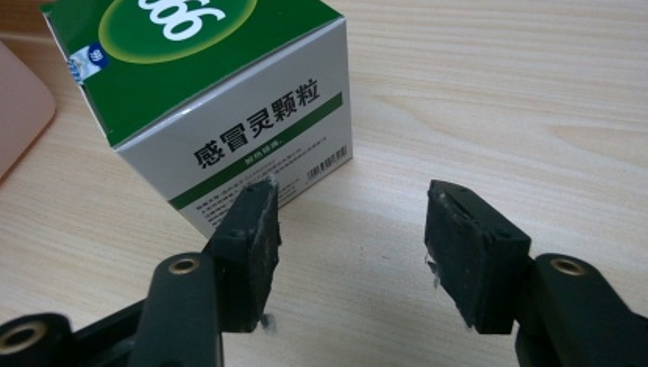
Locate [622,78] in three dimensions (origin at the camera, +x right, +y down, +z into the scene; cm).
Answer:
(15.7, -5.5, 17.8)

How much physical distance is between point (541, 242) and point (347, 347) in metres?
0.089

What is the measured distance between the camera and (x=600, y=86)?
0.177 meters

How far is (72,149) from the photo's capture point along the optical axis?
19.0cm

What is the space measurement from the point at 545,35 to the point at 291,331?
0.216 metres

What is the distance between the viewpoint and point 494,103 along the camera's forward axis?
0.177 meters

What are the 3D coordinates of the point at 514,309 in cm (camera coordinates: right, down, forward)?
(4.1, 2.7, 7.2)

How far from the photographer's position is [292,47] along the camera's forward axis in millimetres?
98

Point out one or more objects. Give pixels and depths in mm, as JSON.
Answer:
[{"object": "carton", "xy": [219, 97], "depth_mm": 93}]

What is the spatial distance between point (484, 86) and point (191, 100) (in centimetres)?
15.7

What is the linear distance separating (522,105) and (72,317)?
0.233 meters

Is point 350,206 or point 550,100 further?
point 550,100

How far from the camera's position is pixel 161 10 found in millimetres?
112

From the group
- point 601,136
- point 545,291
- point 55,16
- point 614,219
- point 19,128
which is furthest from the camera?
point 19,128

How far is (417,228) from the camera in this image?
0.480ft

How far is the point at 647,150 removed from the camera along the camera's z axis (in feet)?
0.510

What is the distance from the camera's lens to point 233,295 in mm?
72

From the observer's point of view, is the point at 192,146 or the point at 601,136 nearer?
the point at 192,146
